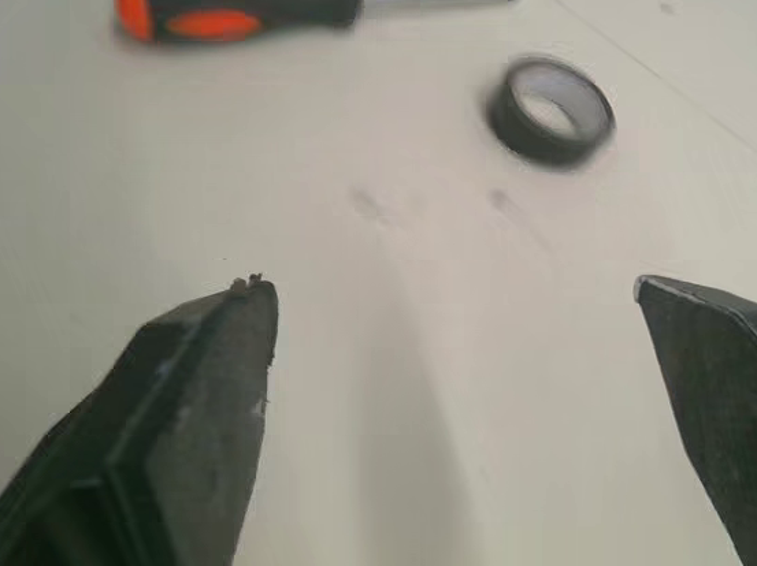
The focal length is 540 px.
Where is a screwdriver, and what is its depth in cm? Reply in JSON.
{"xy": [181, 2], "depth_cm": 19.7}
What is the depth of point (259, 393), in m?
0.086
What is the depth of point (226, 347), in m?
0.071
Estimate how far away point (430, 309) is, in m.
0.171
